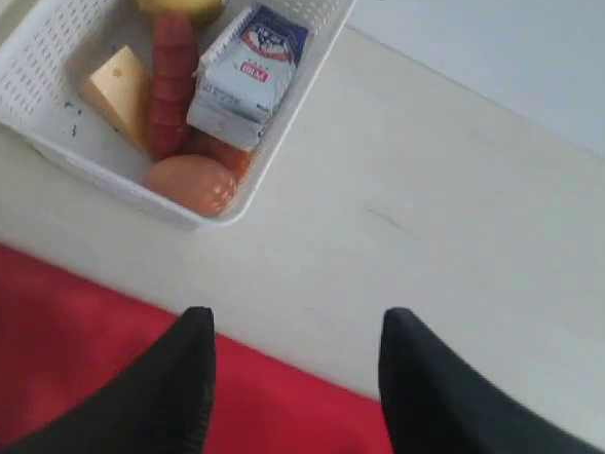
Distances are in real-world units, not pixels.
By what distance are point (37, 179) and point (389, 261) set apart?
248 millimetres

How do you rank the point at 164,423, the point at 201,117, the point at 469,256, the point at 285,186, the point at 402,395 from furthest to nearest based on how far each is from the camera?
the point at 469,256 > the point at 285,186 > the point at 201,117 > the point at 402,395 > the point at 164,423

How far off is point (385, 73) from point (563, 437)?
374 millimetres

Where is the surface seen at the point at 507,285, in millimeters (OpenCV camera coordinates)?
(161, 45, 404)

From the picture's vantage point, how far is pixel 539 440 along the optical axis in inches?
2.75

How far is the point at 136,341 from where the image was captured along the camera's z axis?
309mm

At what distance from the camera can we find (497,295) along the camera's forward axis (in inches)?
15.74

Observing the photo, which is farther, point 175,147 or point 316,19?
point 316,19

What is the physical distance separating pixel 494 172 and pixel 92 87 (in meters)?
0.311

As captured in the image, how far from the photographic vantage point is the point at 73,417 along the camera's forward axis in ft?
0.241

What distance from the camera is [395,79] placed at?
0.412 m

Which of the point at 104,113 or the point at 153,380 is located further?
the point at 104,113

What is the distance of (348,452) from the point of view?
1.076 feet

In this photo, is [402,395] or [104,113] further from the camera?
[104,113]

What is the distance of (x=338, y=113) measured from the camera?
39.2cm

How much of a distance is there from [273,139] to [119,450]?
9.11 inches

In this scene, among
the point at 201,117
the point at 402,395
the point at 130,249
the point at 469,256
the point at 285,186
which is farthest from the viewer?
the point at 469,256

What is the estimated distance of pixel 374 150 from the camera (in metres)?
0.394

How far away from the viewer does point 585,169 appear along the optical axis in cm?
44.6

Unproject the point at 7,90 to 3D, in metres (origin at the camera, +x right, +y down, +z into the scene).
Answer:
(-0.156, -0.072, 0.265)

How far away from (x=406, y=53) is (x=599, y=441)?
33.7 centimetres

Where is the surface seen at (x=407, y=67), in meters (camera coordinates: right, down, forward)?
(0.087, -0.132, 0.417)

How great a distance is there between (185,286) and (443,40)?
26.3 cm
